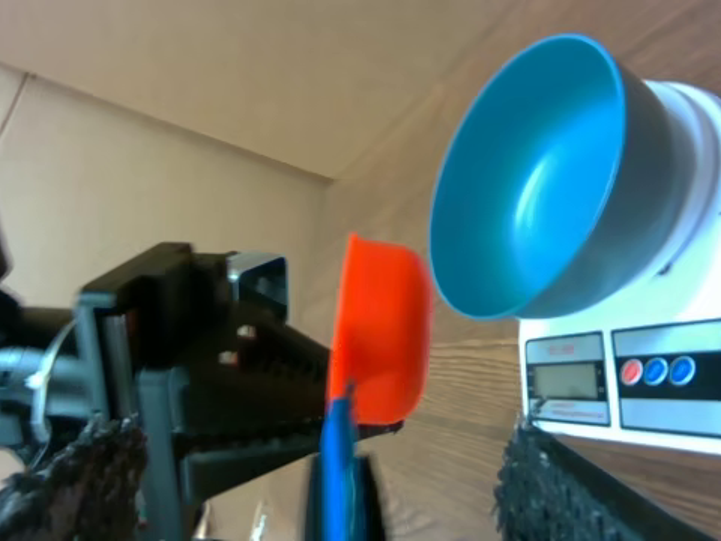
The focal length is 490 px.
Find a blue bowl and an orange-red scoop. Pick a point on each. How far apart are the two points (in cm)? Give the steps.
Blue bowl: at (559, 194), depth ≈ 33.3 cm
Orange-red scoop: at (382, 332), depth ≈ 13.7 cm
Gap across the image ≈ 15.8 cm
Depth gap = 33.3 - 13.7 = 19.6 cm
Straight-line distance = sqrt(gap across the image^2 + depth gap^2) = sqrt(15.8^2 + 19.6^2) = 25.2 cm
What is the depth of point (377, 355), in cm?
13.7
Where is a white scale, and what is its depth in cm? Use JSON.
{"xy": [649, 367], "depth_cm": 26.2}
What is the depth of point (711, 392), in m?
0.232
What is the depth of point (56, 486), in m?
0.066
